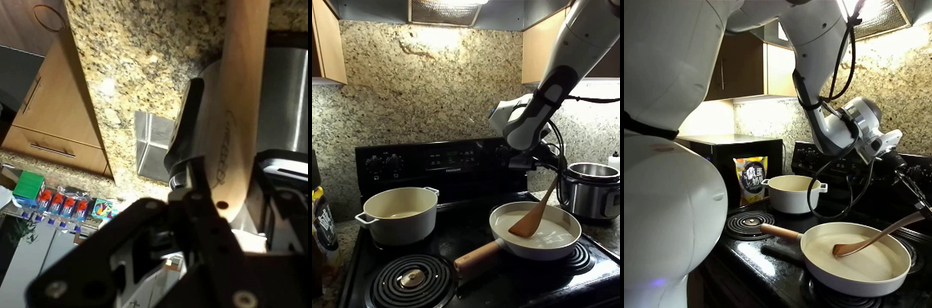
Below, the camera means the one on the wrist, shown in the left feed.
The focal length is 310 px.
- farther item, point (x=261, y=117) vs the green box at (x=29, y=185): The green box at (x=29, y=185)
- point (x=285, y=69) observed depth: 330 millimeters
- lens-to-point (x=218, y=123) distance: 162 millimeters
- estimated depth of point (x=139, y=141): 824 millimeters
